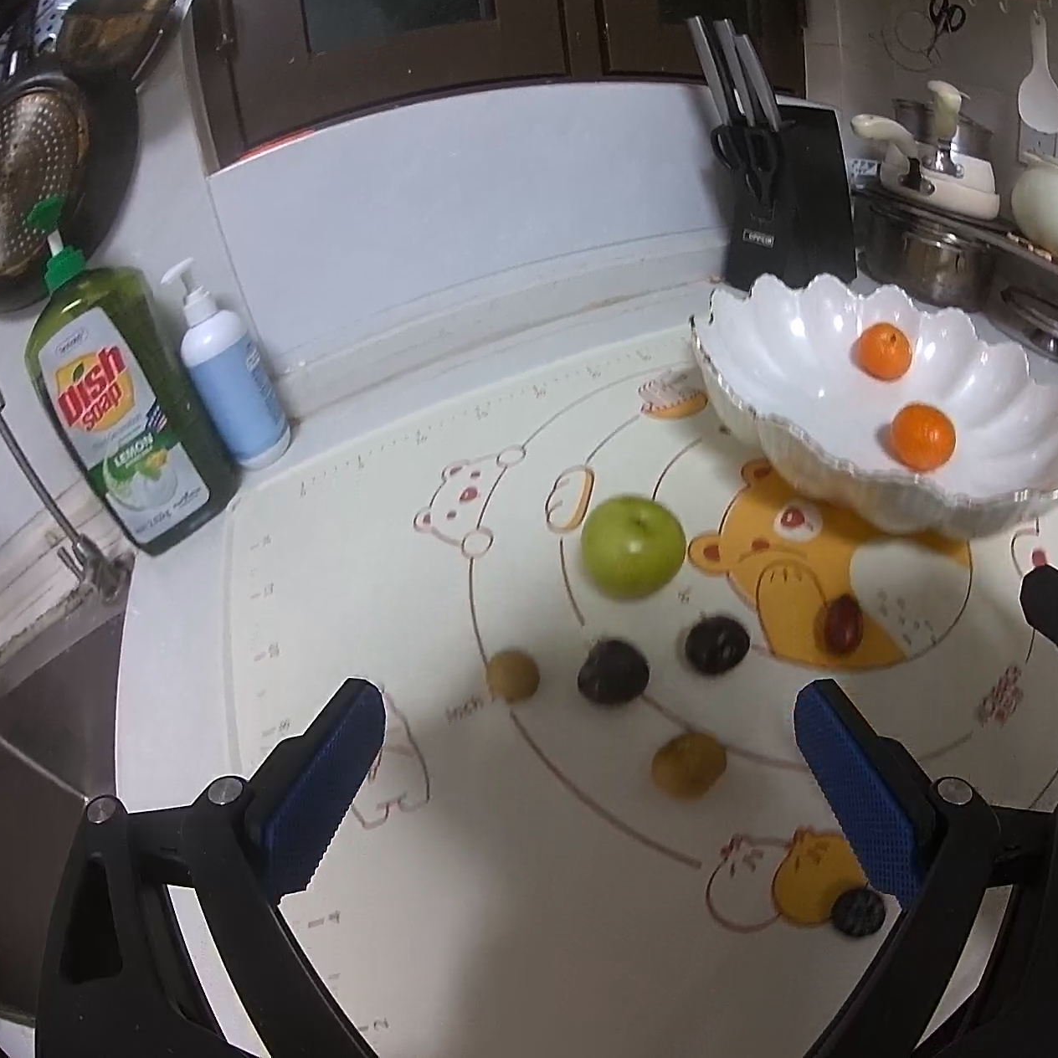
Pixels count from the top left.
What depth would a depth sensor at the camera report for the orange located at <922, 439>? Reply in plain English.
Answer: It's roughly 26.3 centimetres from the lens.
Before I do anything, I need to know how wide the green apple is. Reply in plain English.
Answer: Somewhere near 4.7 centimetres.
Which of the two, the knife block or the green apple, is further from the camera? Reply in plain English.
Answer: The knife block, by depth.
